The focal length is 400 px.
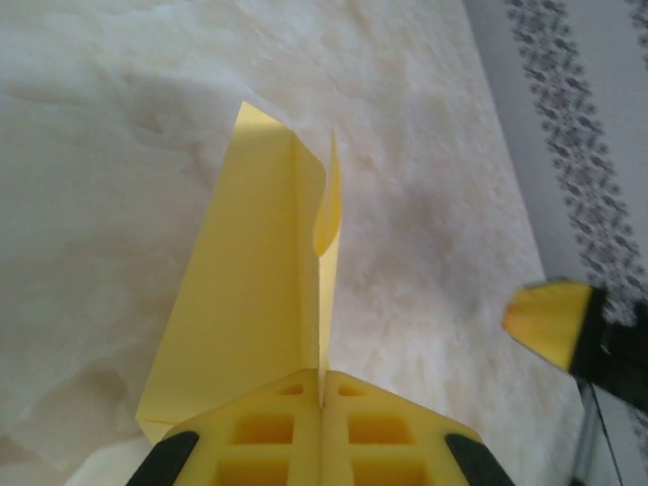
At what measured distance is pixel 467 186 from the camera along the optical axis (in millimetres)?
403

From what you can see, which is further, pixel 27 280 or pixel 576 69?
pixel 576 69

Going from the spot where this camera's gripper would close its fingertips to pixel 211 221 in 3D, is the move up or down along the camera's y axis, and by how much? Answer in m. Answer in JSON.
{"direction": "up", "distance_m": 0.044}

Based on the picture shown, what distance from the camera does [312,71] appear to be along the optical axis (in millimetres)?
247

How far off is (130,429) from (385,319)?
0.511 feet

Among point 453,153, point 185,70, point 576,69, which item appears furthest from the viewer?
point 576,69

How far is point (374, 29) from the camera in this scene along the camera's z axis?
1.068 ft

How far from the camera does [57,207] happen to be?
0.411 ft

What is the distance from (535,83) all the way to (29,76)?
25.81 inches

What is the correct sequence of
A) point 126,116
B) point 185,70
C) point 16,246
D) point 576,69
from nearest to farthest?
point 16,246 → point 126,116 → point 185,70 → point 576,69

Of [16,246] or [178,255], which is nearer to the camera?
[16,246]

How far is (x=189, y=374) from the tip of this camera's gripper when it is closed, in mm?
54

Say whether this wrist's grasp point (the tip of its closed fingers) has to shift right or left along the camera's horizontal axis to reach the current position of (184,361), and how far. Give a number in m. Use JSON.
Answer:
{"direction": "left", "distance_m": 0.044}

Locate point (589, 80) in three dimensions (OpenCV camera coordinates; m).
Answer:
(0.383, -0.233, 0.553)

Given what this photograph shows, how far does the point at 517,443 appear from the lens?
35.1cm

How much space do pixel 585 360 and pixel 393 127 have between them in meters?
0.207

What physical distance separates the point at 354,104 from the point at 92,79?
0.175m

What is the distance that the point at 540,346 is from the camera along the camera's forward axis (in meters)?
0.247

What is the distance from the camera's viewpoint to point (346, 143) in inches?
10.12

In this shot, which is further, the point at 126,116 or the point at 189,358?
the point at 126,116

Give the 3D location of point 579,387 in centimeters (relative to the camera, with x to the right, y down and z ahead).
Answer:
(37.6, 20.2, 56.4)

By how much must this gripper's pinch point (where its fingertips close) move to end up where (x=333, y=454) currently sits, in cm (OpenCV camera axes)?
(0.2, -0.3, -3.5)

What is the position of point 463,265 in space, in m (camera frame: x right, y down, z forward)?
(0.129, 0.017, 0.351)

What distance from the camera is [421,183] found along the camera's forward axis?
1.070 feet

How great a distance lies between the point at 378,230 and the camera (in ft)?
0.856

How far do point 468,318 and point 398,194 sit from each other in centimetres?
12.6

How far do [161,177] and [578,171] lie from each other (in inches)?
24.15
